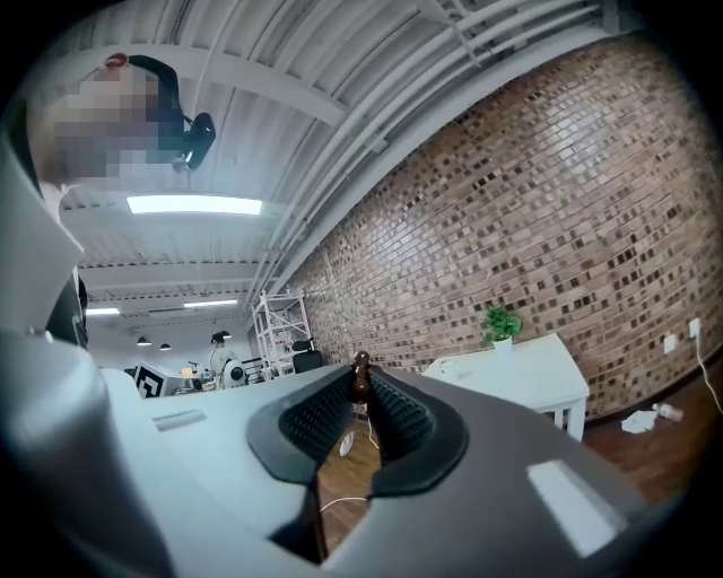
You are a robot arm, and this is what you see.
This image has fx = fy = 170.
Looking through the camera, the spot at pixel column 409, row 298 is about 1.322 m away.
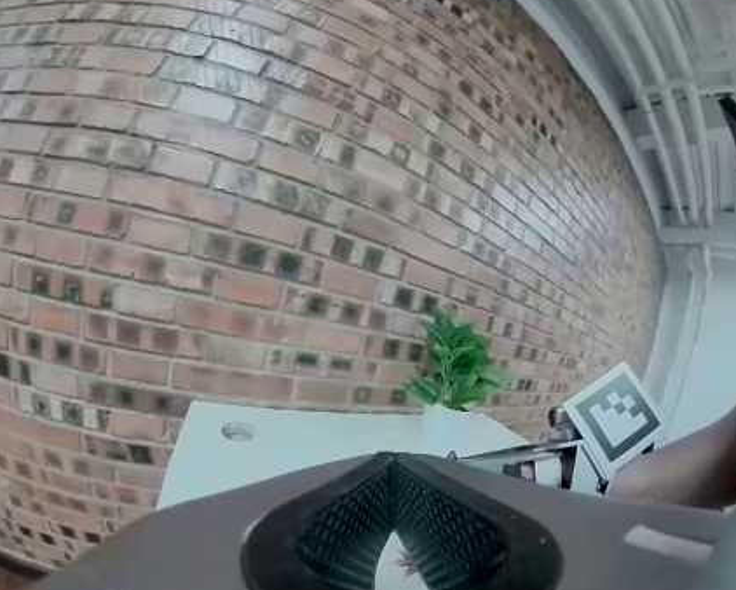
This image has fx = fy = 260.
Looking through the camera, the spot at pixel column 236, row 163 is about 0.428 m away.
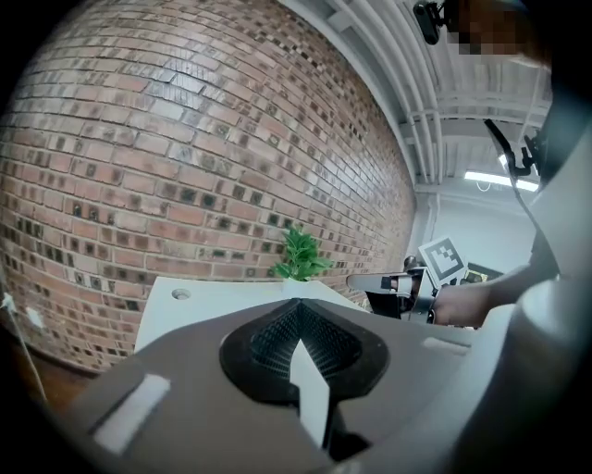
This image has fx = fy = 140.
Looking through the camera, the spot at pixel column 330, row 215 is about 0.784 m away.
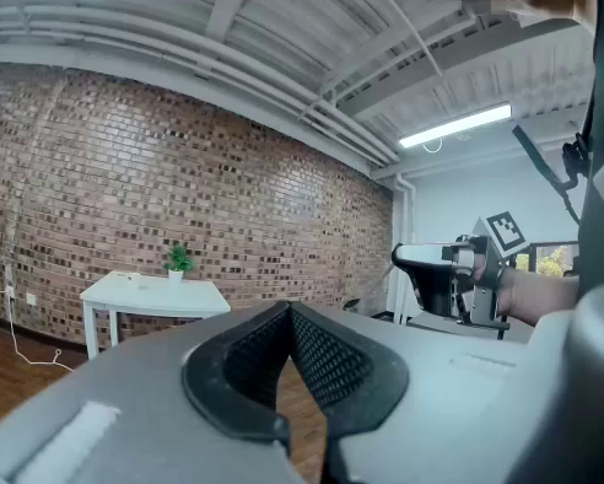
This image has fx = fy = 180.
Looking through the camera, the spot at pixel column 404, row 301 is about 2.902 m away.
